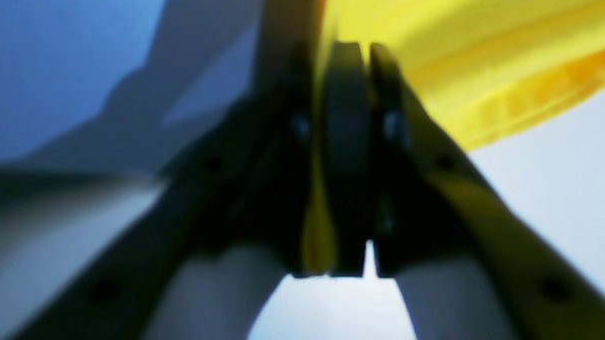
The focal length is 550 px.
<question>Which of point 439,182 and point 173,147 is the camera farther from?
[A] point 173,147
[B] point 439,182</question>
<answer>[A] point 173,147</answer>
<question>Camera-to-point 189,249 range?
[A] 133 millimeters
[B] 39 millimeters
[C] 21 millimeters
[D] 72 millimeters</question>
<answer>[D] 72 millimeters</answer>
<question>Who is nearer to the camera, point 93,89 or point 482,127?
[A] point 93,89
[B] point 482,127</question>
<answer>[A] point 93,89</answer>
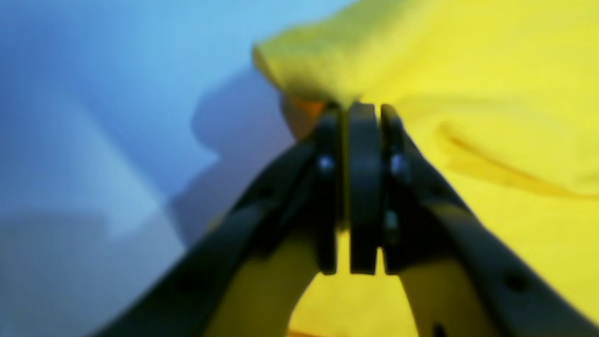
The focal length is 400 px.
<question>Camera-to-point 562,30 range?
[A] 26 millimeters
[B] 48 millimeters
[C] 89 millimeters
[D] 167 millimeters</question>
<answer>[D] 167 millimeters</answer>
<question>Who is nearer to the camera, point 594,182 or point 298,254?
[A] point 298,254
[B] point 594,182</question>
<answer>[A] point 298,254</answer>
